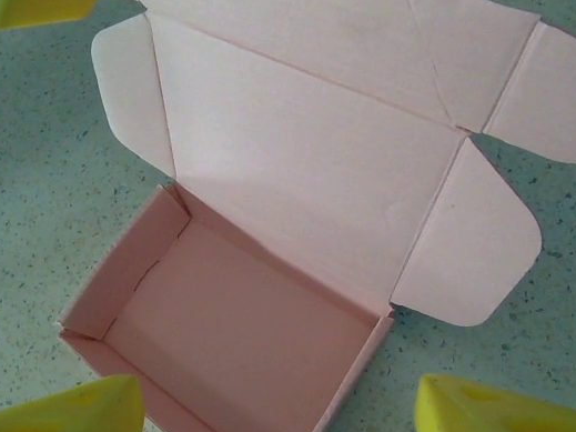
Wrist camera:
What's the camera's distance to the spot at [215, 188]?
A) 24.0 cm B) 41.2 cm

A

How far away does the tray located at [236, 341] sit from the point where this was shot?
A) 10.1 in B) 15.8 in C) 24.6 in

A

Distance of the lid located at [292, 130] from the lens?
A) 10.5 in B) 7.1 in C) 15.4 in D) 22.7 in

B

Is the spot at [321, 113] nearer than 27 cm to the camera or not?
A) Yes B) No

A

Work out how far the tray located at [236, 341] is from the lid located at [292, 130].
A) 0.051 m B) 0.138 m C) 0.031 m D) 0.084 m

B

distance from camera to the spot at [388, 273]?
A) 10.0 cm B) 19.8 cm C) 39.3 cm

B

